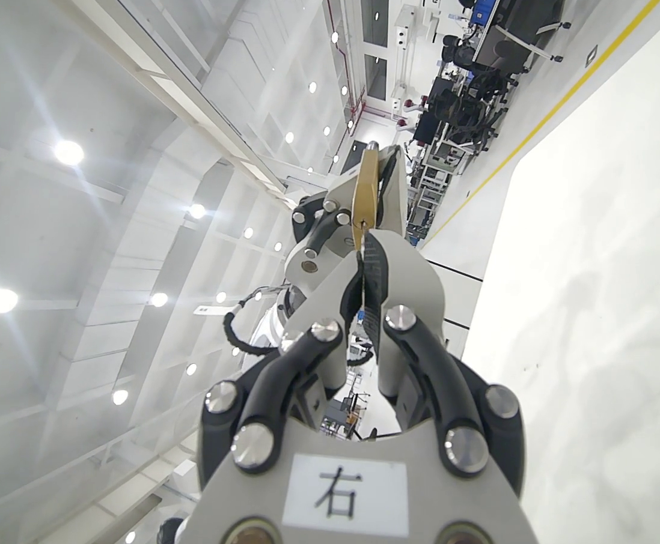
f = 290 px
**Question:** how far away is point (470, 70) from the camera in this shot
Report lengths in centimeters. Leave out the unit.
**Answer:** 366.5

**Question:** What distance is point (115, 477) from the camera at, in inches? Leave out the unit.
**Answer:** 164.5

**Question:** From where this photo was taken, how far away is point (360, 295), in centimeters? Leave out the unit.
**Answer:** 11.7

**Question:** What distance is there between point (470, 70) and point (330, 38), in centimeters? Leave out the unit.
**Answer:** 302.6

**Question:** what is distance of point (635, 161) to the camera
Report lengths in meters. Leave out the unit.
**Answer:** 0.217

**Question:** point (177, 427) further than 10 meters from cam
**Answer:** no

